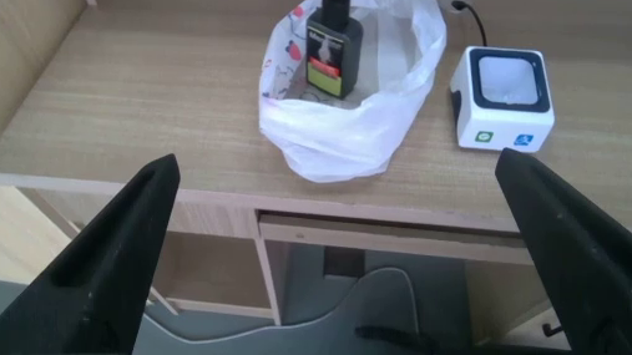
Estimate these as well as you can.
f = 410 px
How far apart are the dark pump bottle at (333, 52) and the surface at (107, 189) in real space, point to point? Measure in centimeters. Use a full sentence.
A string stretched from the dark pump bottle at (333, 52) to the surface at (107, 189) would measure 30.5 cm.

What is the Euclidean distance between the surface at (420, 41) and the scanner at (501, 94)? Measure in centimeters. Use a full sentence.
Measured point to point, the surface at (420, 41) and the scanner at (501, 94) are 13.6 cm apart.

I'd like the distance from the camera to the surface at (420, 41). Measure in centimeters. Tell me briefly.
The camera depth at the surface at (420, 41) is 54.9 cm.

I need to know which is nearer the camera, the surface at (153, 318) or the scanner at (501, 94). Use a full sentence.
For the surface at (153, 318) versus the scanner at (501, 94), closer to the camera is the scanner at (501, 94).

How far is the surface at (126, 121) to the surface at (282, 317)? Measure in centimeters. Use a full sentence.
The surface at (282, 317) lies at a distance from the surface at (126, 121) of about 69.9 cm.

